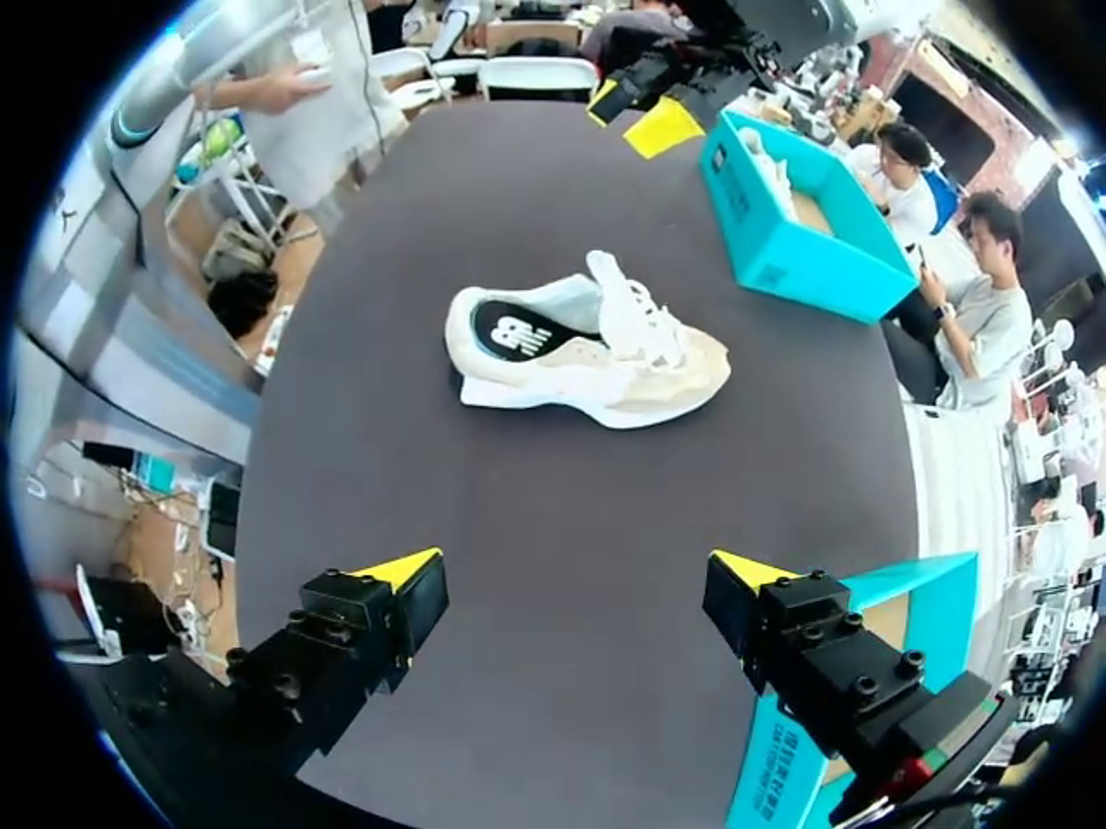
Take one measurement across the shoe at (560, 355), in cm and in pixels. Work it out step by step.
Physical span: about 21.7 cm
Opposite edges: (462, 385), (677, 321)
Span in the image = sqrt((677 - 462)^2 + (385 - 321)^2) = 224 px
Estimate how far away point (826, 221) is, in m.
0.55
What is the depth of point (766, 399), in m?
0.41
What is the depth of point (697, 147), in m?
0.59
